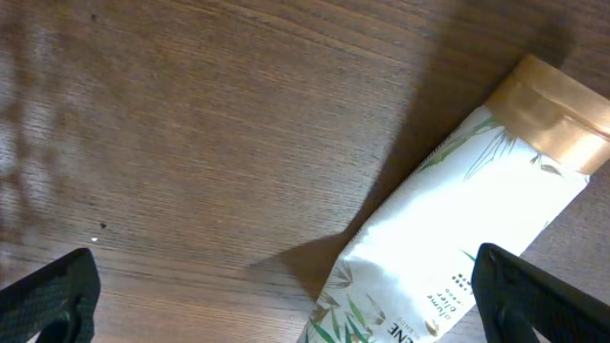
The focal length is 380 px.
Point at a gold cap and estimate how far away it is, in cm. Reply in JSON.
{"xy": [575, 126], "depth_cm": 13.4}
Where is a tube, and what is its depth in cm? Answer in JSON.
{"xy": [489, 189], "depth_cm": 15.4}
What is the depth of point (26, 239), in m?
0.209
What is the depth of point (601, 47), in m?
0.170
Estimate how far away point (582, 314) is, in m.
0.065
